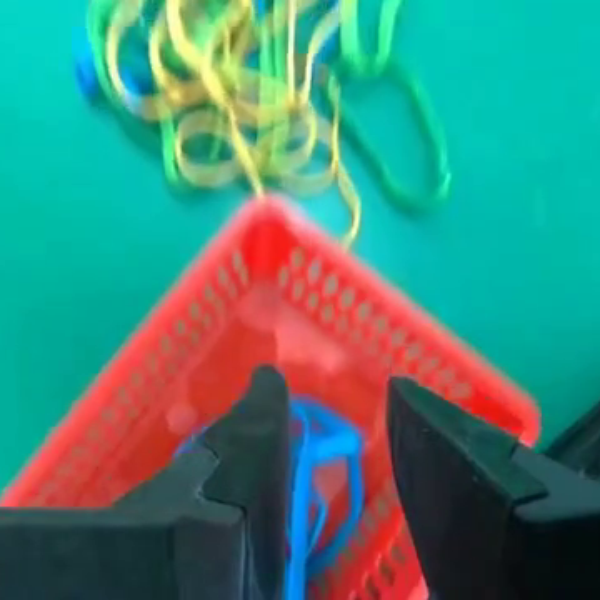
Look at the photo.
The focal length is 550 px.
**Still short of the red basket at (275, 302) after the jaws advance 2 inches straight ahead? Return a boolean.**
true

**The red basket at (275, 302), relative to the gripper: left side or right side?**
left

